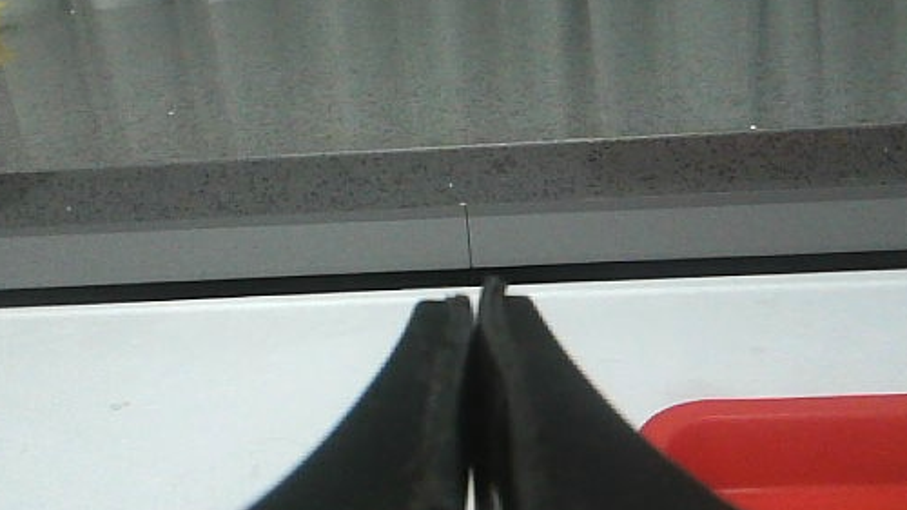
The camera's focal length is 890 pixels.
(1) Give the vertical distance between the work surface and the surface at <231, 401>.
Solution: About 0.0 centimetres
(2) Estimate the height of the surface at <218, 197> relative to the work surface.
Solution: About 7.0 centimetres
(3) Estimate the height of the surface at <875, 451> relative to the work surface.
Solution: About 1.7 centimetres
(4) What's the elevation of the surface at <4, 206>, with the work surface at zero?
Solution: About 7.2 centimetres
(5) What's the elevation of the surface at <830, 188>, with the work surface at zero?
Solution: About 5.8 centimetres
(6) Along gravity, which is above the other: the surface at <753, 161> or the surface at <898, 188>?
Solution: The surface at <753, 161>
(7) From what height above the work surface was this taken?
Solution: About 27.6 centimetres
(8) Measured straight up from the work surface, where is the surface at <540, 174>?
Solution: About 7.5 centimetres
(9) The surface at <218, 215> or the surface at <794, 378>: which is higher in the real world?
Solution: The surface at <218, 215>
